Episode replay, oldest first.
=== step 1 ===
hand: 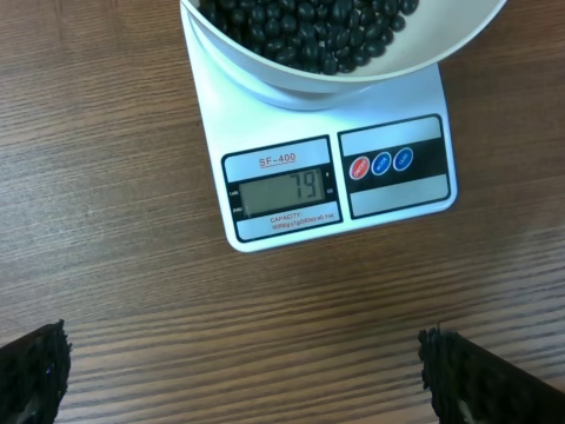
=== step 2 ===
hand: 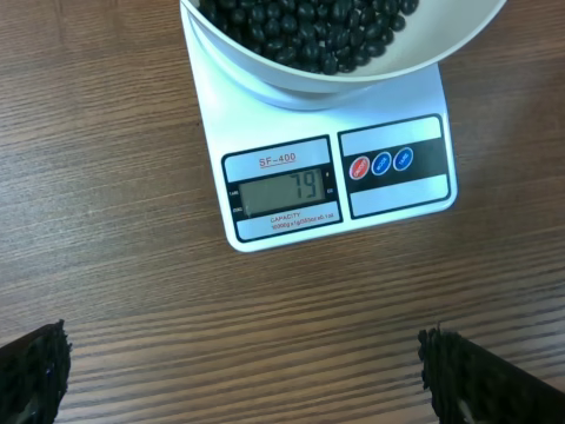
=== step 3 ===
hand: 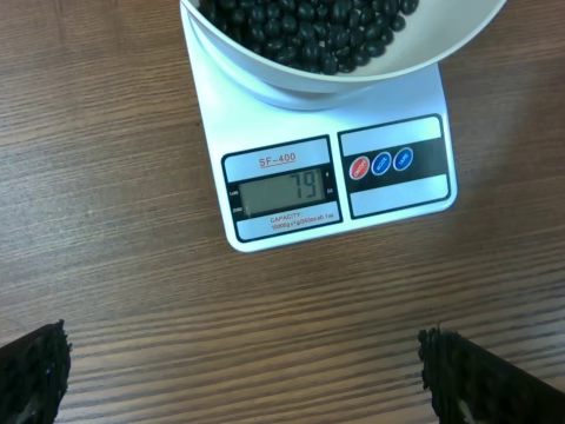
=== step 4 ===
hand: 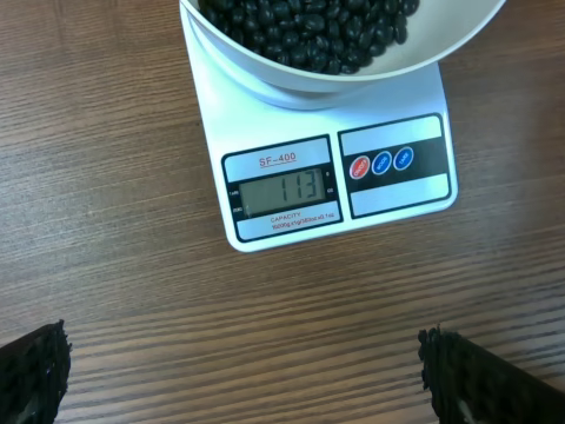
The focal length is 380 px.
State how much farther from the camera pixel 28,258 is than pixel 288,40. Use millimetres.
32
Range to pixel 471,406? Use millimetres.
84
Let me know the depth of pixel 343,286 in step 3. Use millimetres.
261
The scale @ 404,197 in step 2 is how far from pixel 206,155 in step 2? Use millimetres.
130
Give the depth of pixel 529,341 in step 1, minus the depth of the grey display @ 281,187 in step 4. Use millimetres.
42
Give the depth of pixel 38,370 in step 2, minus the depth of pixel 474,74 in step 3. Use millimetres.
-195
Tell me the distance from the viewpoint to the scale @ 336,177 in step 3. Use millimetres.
241
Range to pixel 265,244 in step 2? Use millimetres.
239
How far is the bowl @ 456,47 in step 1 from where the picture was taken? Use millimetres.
160
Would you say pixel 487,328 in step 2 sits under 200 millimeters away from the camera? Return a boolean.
False
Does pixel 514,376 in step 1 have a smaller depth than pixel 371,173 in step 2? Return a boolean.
True
